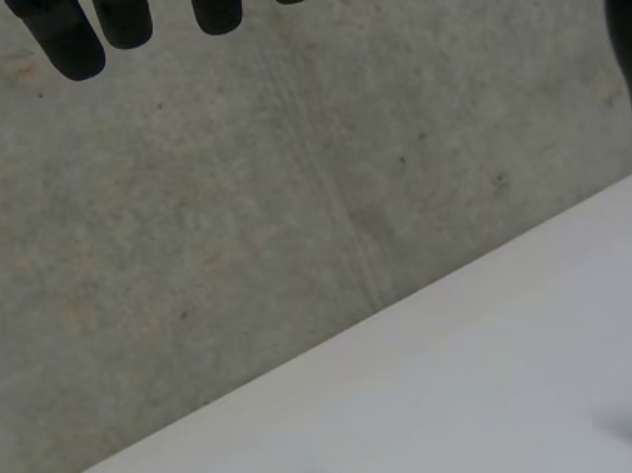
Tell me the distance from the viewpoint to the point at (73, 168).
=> 600 millimetres.
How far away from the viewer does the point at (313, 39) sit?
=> Maybe 666 millimetres.
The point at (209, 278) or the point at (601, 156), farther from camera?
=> The point at (601, 156) is further away.
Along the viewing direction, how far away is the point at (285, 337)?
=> Close to 666 millimetres.
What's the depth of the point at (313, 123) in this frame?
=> Estimated at 669 millimetres.
